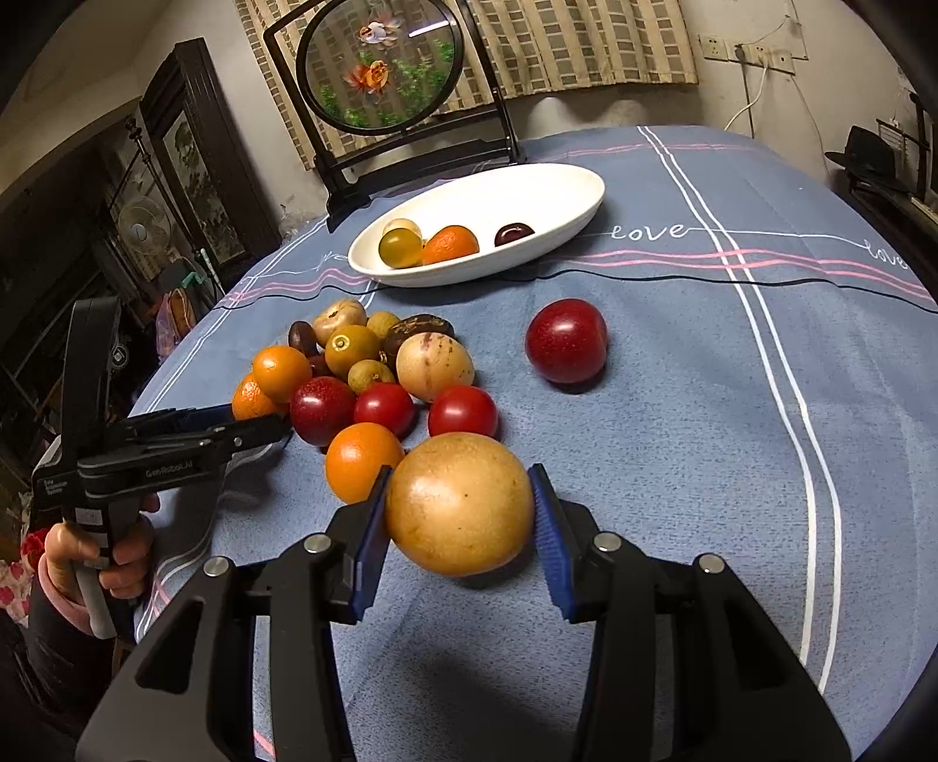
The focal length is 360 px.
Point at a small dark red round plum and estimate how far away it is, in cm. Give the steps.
Position in the image: (568, 340)
Endpoints: (566, 299), (566, 384)
Size in the image = 384 - 299 = 85 px
Real size ~ 4.0 cm
Depth = focal length * real size / size in the image = 360 * 4.0 / 85 = 16.9 cm
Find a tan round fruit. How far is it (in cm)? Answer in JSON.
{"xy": [461, 501], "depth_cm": 9.4}
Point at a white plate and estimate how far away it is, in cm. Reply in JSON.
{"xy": [555, 199], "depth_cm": 32.6}
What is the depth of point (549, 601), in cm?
10.7
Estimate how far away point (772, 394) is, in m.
0.12
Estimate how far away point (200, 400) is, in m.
0.31
